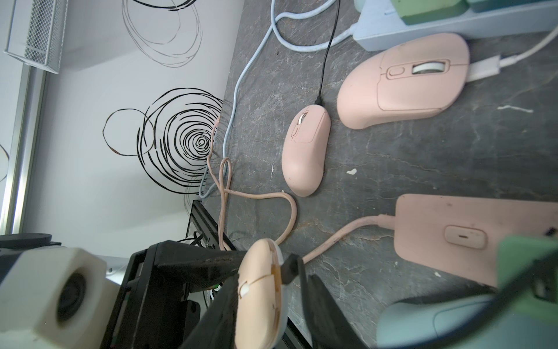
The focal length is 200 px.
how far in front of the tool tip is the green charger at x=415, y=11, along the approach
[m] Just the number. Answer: 0.112
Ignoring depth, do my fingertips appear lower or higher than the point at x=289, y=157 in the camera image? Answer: lower
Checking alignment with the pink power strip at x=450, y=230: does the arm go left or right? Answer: right
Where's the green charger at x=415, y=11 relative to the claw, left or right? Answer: right
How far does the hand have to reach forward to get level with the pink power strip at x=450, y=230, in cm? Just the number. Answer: 3.1
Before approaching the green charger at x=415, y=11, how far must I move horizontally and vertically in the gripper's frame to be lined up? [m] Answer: 0.101 to the right, then 0.122 up
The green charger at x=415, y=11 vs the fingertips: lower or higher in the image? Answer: higher
